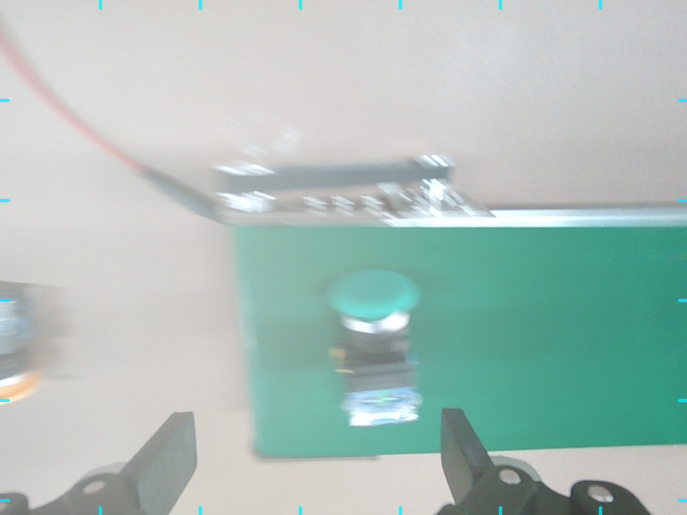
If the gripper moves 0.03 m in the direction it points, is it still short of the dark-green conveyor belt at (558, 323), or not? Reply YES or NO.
YES.

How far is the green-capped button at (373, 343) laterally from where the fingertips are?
It comes to 0.024 m to the right.

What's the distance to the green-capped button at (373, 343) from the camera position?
Approximately 0.221 m.

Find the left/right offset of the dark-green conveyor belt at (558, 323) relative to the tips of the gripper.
My estimate is 0.127 m to the right.

